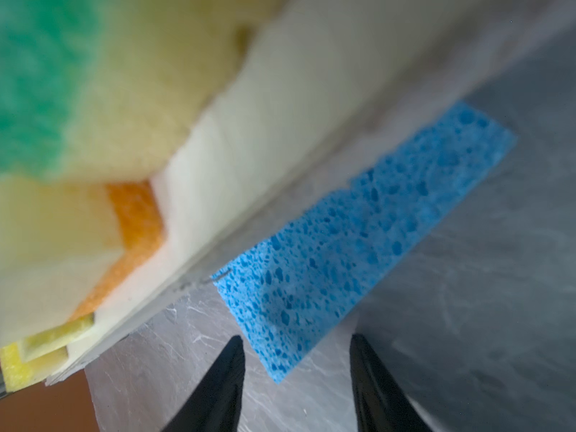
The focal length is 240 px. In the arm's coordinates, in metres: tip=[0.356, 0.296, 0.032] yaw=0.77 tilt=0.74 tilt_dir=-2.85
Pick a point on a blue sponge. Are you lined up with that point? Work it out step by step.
Blue sponge: pixel (291, 287)
Spot straight below the gripper: (299, 343)
Offset right in the image ≈ -0.005 m
Offset up in the image ≈ 0.021 m
Image right, in the arm's axes = (cos(yaw), sin(yaw)) = (cos(0.77), sin(0.77)) = (0.718, 0.696)
Image up, in the arm's axes = (-sin(yaw), cos(yaw)) = (-0.696, 0.718)
Move = offset right × image right + offset up × image up = -0.005 × (0.718, 0.696) + 0.021 × (-0.696, 0.718) = (-0.018, 0.012) m
New position = tip + move = (0.356, 0.296) + (-0.018, 0.012) = (0.338, 0.308) m
Length of the move = √((-0.018)² + 0.012²) = 0.022 m
Lined up (within 0.02 m)? 0.022 ≥ 0.02, so no
